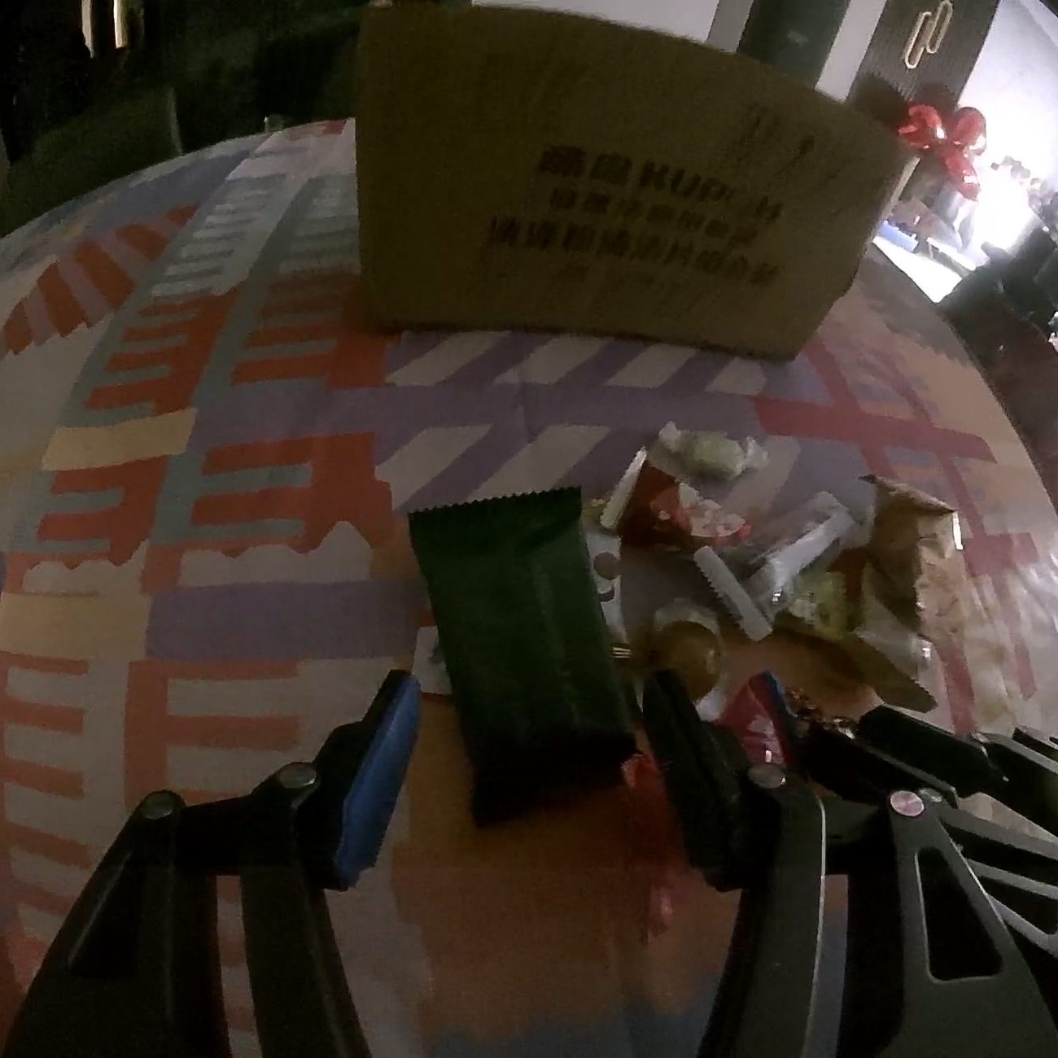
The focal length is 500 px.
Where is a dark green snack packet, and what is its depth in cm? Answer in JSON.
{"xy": [504, 567], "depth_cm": 14.5}
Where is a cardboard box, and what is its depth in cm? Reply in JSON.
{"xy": [554, 170], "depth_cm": 14.3}
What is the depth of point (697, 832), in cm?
7.0
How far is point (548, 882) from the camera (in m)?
0.123
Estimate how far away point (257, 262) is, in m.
0.232
